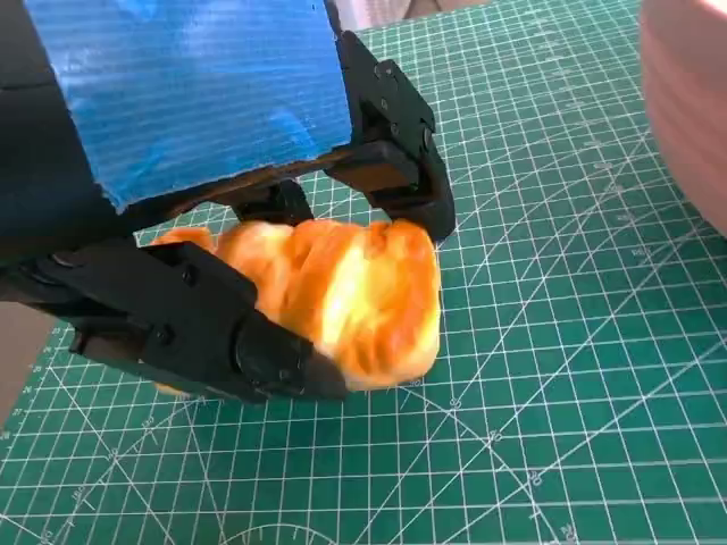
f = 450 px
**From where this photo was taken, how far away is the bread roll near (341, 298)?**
119 millimetres

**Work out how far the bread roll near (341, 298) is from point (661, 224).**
138 millimetres

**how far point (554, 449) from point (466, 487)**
30 millimetres

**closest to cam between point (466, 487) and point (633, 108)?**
point (466, 487)

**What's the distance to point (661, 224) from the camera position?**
174 millimetres

